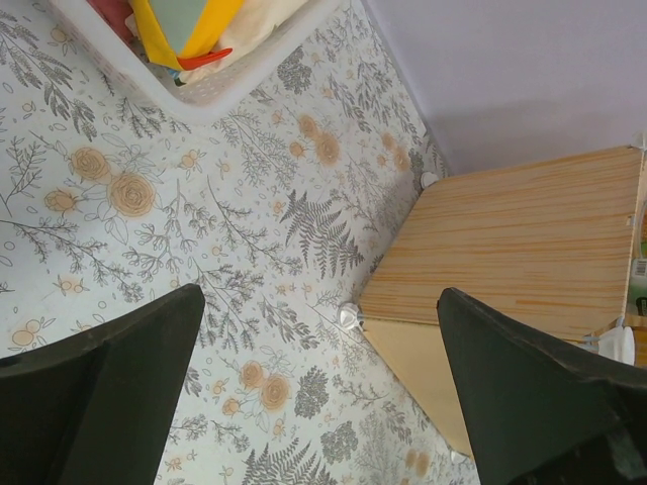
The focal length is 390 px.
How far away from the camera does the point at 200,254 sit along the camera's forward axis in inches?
15.45

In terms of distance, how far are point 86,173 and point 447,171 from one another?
62.3 centimetres

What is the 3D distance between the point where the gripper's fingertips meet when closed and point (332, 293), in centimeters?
37.4

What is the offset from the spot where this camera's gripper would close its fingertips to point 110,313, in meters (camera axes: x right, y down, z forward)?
(-0.179, 0.037, 0.182)

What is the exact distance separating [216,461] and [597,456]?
407mm

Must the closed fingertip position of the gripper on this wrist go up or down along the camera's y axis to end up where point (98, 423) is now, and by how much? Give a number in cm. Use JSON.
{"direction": "down", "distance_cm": 2.0}

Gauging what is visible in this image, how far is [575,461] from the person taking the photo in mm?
69

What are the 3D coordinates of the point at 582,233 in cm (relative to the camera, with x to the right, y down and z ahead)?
(27.6, -1.5, 41.8)

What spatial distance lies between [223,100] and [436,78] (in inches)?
19.21

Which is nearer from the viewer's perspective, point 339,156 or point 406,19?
point 339,156

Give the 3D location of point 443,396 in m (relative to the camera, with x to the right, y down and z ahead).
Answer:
(0.170, 0.215, 0.564)

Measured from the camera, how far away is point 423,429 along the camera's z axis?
2.155 ft

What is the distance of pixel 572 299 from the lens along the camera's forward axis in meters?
0.368

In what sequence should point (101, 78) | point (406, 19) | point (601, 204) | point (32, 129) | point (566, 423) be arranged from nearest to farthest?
point (566, 423) → point (32, 129) → point (101, 78) → point (601, 204) → point (406, 19)

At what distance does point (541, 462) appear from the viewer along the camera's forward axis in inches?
3.10

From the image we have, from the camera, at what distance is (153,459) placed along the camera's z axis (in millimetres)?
111

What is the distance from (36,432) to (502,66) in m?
0.698

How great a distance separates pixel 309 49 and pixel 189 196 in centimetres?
27.0

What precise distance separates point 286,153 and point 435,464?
1.918ft

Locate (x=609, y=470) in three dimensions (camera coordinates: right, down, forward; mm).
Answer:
(46, 36, 63)

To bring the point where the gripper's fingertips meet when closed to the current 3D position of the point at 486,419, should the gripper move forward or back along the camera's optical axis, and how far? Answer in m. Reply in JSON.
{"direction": "back", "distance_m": 0.044}

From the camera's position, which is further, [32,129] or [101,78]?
[101,78]

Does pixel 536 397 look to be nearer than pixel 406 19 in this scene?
Yes

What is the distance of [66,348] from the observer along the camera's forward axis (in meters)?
0.088

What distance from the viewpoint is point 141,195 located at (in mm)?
354

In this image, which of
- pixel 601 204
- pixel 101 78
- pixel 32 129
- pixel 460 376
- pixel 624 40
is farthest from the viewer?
pixel 624 40

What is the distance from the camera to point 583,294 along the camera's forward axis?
36.5 cm
